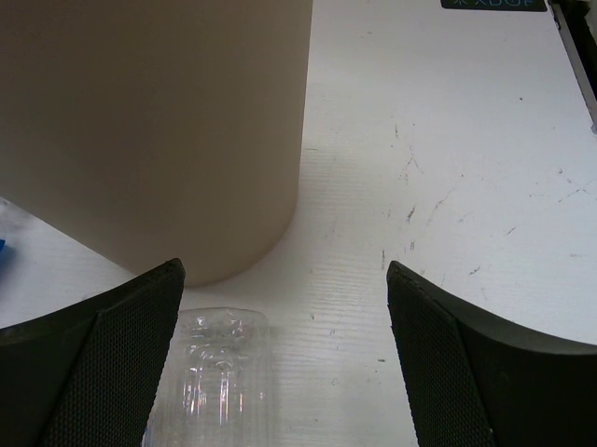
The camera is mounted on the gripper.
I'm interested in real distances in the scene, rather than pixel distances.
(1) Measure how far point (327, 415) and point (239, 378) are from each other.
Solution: 0.058m.
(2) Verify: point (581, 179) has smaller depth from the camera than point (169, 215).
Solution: No.
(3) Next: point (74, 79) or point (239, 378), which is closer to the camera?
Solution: Point (74, 79).
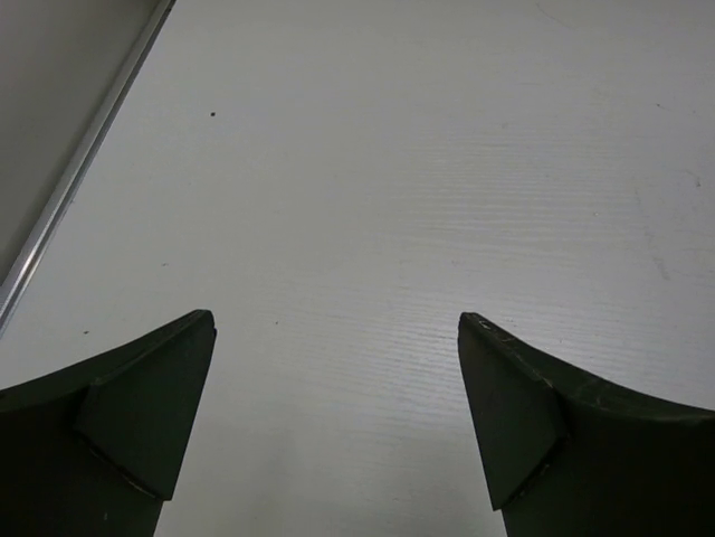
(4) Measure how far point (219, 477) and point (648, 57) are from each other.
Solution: 0.360m.
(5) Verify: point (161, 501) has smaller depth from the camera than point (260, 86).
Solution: Yes.
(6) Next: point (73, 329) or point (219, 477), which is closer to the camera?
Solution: Point (219, 477).
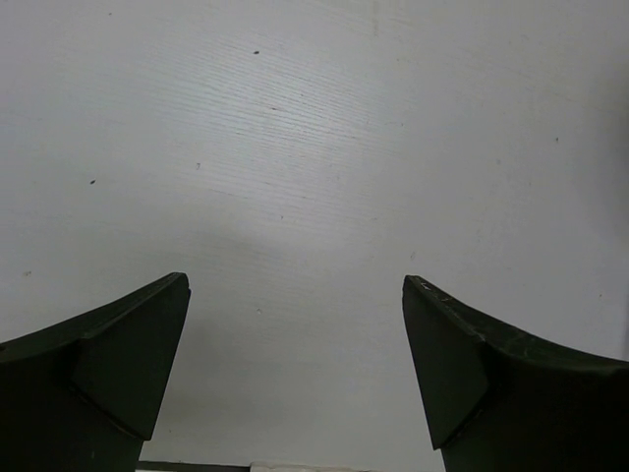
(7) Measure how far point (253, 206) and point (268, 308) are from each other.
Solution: 0.084m.
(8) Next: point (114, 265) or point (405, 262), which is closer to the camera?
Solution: Point (114, 265).
